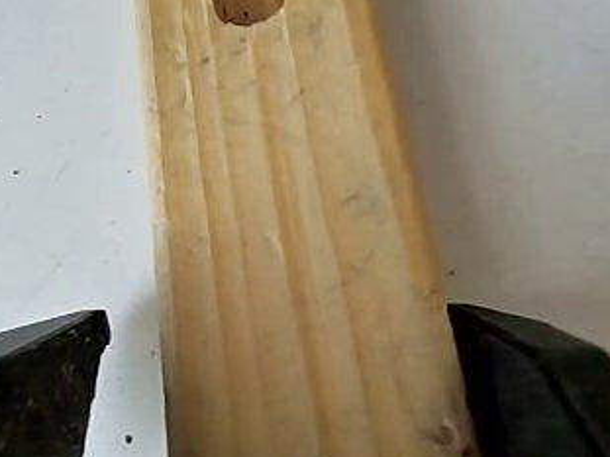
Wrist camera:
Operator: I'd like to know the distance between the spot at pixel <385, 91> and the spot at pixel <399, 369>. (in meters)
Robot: ~0.043 meters
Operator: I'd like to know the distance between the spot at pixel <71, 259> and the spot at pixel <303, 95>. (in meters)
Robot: ~0.056 meters
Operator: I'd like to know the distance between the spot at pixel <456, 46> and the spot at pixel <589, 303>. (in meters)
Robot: ~0.058 meters
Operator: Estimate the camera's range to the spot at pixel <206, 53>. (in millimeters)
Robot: 100 millimeters from the camera.
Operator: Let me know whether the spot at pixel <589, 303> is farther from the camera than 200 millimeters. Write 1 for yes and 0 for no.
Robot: 0
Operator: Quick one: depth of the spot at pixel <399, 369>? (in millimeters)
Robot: Approximately 76 millimeters.
